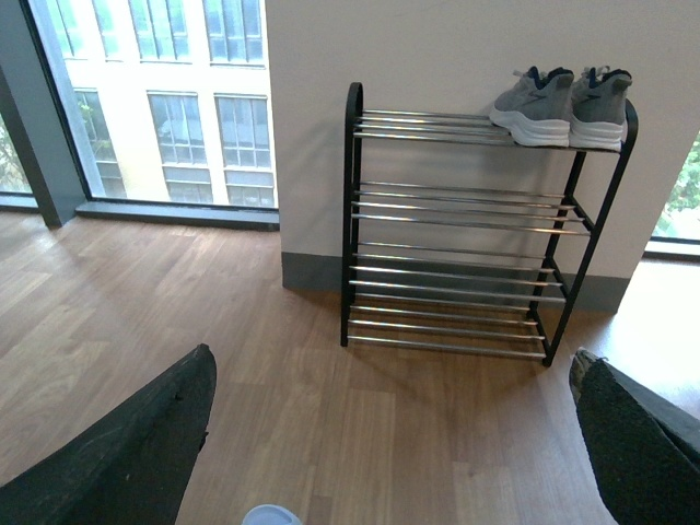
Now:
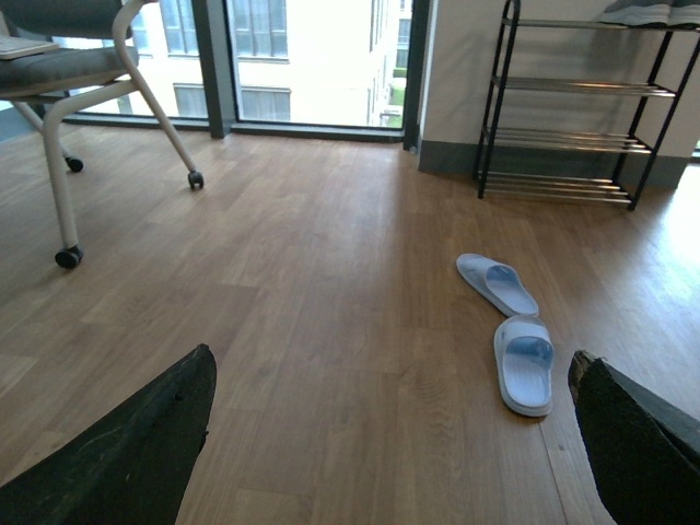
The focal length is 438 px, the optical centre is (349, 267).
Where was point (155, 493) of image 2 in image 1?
on the gripper
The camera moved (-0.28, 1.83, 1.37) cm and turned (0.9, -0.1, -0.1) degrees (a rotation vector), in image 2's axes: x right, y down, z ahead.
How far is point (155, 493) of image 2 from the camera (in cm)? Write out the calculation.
Match in image 1: it moves with the camera, so can't triangulate
Estimated depth ≈ 7.6 cm
